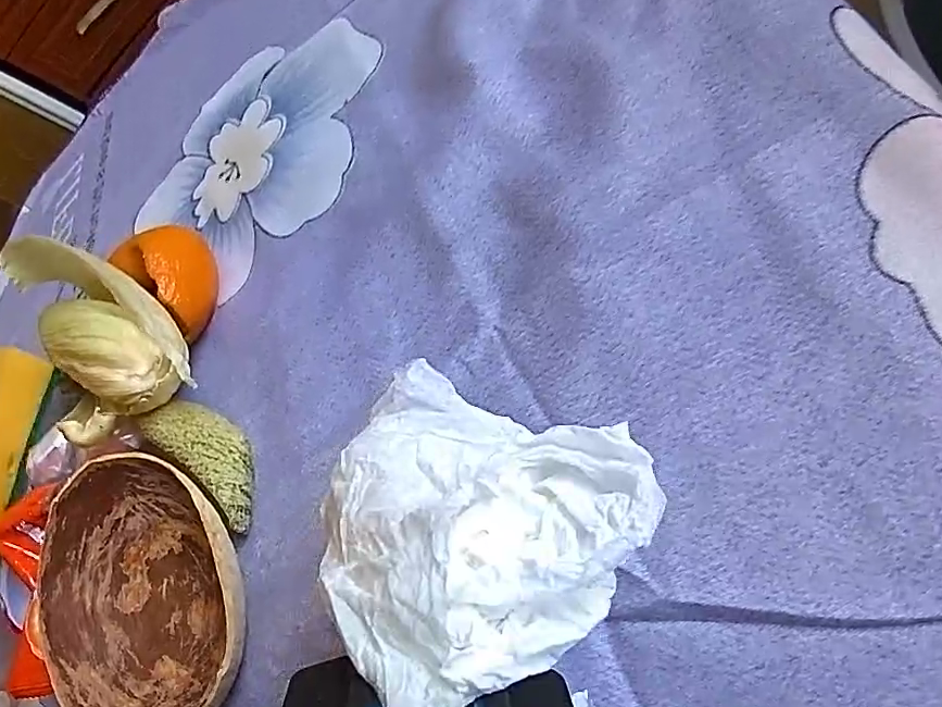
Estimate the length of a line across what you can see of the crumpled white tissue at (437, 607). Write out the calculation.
Physical size ≈ 3.9 cm
Endpoints: (324, 548), (553, 668)
Apparent size = √((553 - 324)² + (668 - 548)²) = 259 px
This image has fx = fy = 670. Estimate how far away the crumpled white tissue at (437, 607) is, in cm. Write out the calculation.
Depth = focal length × physical size / apparent size = 670 × 3.9 / 259 = 10.1 cm
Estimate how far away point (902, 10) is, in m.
0.166
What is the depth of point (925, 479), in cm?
10.6
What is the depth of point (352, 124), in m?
0.241
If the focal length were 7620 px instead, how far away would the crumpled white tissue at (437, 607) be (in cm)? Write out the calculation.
Depth = focal length × physical size / apparent size = 7620 × 3.9 / 259 = 114.7 cm
